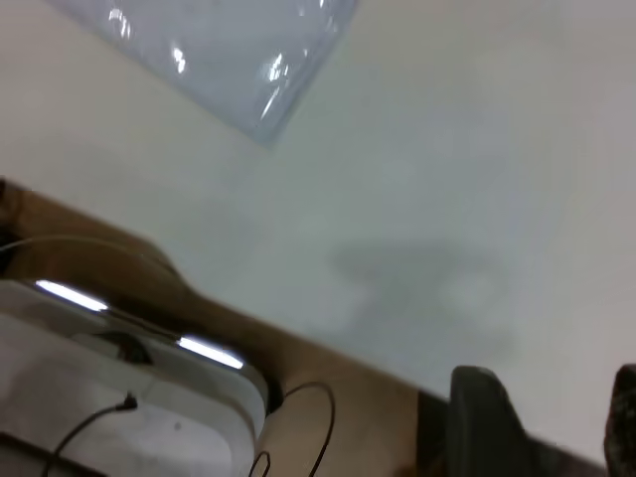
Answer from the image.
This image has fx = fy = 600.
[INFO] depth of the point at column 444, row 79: 49 cm
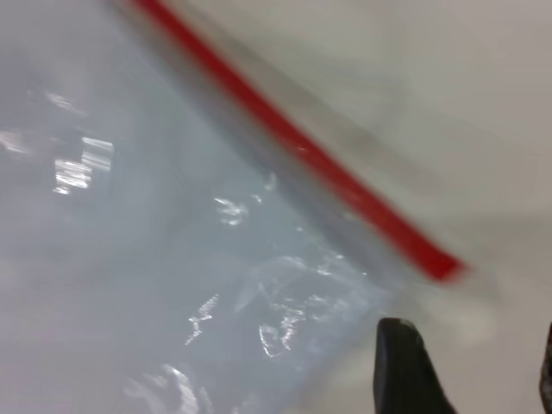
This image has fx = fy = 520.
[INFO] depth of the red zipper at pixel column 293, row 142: 21 cm
